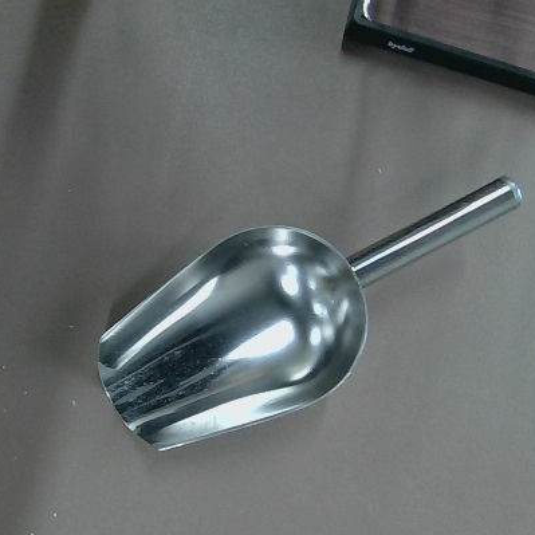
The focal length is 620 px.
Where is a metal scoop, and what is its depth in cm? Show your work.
Pixel: (256, 329)
Edge pixels: (269, 226), (356, 357)
Span in pixels = sqrt((356 - 269)^2 + (357 - 226)^2) = 157 px
Physical span: about 8.3 cm
Depth = focal length * physical span / span in pixels = 620 * 8.3 / 157 = 32.8 cm
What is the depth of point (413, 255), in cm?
32.5
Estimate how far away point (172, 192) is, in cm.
36.1
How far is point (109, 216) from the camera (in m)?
0.357
